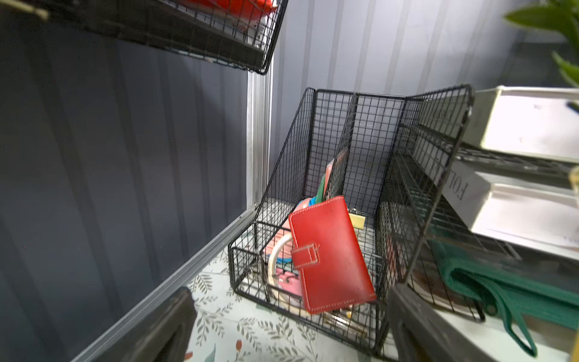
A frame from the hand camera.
What's the fingertip-to-target distance if the target is the red wallet @ (326,254)? Give it in mm. Answer: roughly 134 millimetres
